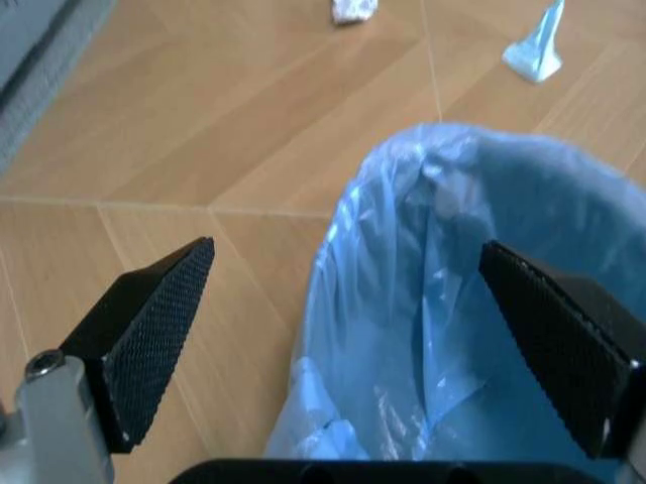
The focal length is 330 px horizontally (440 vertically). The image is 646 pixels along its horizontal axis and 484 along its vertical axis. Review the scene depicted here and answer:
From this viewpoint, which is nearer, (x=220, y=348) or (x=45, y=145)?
(x=220, y=348)

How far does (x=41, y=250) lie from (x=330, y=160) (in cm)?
47.4

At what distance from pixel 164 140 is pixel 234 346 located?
13.87 inches

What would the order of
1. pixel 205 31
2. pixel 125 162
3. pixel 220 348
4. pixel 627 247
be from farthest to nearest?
pixel 205 31 → pixel 125 162 → pixel 220 348 → pixel 627 247

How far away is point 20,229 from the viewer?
20.77 inches

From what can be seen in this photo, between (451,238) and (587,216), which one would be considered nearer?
(587,216)

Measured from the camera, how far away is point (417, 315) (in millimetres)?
355

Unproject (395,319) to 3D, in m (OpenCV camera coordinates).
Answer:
(0.079, 0.061, 0.351)

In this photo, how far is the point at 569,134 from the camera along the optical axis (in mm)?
582

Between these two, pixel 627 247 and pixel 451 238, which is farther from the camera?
pixel 451 238

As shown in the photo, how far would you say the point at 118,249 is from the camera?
19.84 inches

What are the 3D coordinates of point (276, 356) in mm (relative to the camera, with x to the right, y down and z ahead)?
(-59, 111, 426)

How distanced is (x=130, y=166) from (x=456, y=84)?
2.074 feet

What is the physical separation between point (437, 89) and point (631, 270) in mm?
506

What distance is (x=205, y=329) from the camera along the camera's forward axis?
443 millimetres

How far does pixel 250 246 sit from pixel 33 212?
379 mm

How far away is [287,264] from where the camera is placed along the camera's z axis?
1.593ft

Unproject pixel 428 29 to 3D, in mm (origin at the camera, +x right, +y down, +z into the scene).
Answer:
(244, -366, 741)

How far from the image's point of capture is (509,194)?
24.8 cm

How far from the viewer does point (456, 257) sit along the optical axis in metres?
0.301

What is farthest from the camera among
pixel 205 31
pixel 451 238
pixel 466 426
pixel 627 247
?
pixel 205 31

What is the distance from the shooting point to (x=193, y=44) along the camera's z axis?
74.3 cm

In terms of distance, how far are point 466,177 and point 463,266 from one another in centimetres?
8.1
